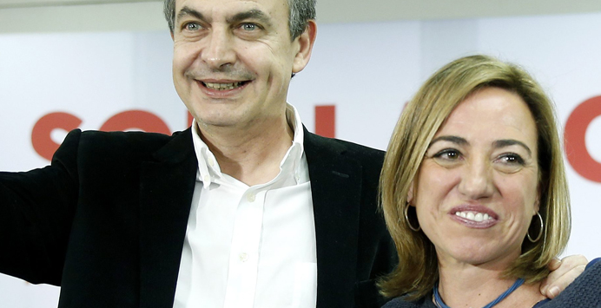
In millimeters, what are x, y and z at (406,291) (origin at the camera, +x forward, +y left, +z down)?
(1944, -225, 294)

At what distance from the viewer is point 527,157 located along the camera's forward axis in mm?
1737

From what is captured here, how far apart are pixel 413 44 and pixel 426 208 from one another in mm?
2179

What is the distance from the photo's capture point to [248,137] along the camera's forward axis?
6.93 feet

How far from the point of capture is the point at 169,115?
13.2 ft

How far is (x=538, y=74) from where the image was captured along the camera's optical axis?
12.2 feet

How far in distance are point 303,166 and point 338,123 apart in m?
1.72

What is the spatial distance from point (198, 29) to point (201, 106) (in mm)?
183

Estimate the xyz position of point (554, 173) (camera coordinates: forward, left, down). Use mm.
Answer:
(1794, -502, 38)

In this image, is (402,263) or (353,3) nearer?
(402,263)

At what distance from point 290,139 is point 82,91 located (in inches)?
82.6

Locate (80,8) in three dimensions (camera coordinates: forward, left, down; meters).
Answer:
(5.78, 1.37, -0.91)

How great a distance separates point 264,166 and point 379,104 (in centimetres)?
179

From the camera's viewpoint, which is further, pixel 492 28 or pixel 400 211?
pixel 492 28

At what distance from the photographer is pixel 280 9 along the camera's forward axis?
215cm

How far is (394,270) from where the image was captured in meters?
1.99

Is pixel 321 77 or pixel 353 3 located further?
pixel 353 3

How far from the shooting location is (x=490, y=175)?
5.59 feet

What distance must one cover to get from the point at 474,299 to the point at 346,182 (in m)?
0.48

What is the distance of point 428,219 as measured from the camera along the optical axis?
5.83 feet

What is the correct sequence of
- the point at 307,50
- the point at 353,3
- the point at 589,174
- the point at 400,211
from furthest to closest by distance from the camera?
the point at 353,3 → the point at 589,174 → the point at 307,50 → the point at 400,211

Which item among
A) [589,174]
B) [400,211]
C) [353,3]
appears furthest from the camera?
[353,3]

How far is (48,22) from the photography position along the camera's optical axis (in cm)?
581
